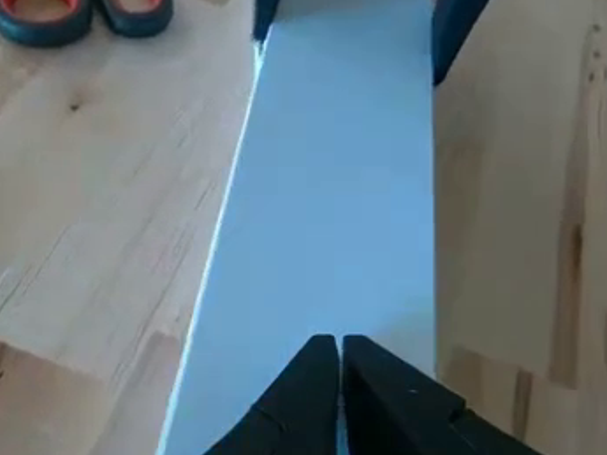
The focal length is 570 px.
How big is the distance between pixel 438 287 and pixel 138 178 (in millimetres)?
111

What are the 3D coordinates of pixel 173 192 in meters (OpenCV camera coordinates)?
(-0.046, -0.012, 0.199)

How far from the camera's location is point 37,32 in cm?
22.4

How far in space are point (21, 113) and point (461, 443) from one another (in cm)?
19.9

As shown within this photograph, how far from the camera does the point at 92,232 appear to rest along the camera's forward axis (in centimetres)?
18.3

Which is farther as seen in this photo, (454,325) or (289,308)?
(454,325)

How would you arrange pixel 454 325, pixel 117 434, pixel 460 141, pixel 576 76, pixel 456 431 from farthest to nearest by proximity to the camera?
pixel 576 76
pixel 460 141
pixel 454 325
pixel 117 434
pixel 456 431

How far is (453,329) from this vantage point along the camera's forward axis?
18.9cm

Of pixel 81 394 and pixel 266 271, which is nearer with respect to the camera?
pixel 266 271

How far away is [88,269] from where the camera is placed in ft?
0.574

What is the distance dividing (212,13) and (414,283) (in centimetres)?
18.9

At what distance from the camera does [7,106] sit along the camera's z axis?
207mm

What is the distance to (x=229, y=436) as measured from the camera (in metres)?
0.064

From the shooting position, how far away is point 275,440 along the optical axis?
6.3 centimetres

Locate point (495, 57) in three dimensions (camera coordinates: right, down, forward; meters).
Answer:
(0.093, -0.082, 0.285)

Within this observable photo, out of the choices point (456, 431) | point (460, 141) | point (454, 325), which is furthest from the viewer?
point (460, 141)

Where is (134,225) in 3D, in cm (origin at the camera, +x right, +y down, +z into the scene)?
(-5.6, 0.0, 18.8)

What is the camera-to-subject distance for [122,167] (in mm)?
201

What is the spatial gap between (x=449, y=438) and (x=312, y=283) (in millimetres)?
58

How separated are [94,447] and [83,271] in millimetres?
55

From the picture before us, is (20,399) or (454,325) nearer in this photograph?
(20,399)

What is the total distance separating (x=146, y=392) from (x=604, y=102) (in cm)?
24.9

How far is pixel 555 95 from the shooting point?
0.277 meters
